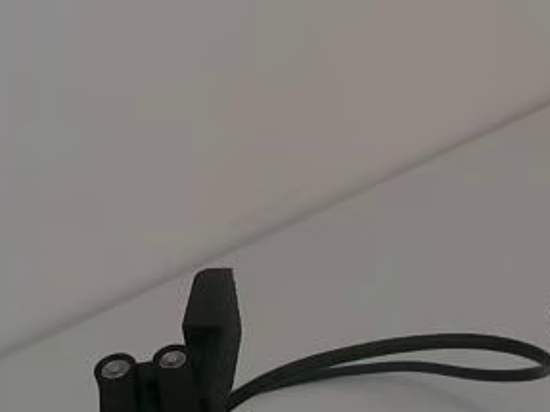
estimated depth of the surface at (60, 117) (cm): 41.8
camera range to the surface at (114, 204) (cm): 44.8
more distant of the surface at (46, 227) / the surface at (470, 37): surface at (470, 37)
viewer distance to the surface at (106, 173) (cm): 44.0
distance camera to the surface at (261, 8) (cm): 45.0
